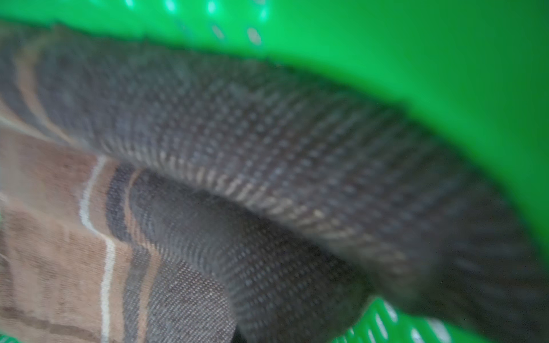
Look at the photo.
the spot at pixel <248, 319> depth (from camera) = 6.6 centimeters
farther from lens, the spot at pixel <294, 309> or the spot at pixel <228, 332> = the spot at pixel <228, 332>
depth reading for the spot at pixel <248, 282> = 7.4 centimeters
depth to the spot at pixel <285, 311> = 6.4 centimeters
